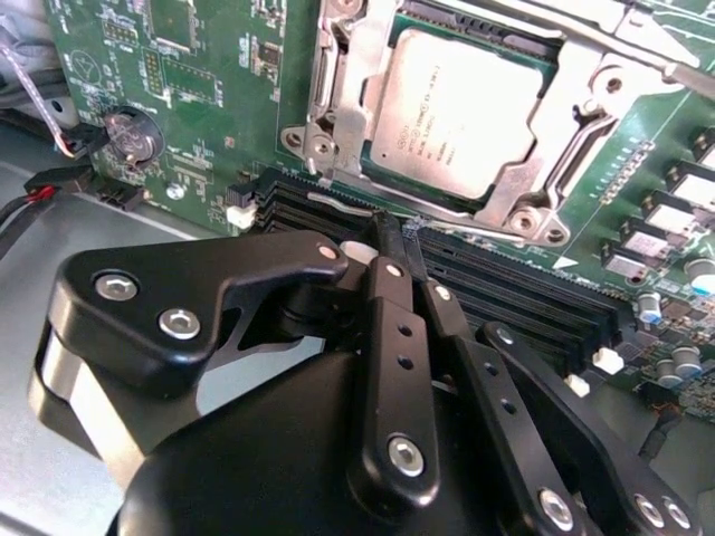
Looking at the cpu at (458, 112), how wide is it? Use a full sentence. For the cpu at (458, 112), the width is 4.3 centimetres.
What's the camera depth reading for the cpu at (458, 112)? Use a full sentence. From the lens, the cpu at (458, 112) is about 12.1 centimetres away.
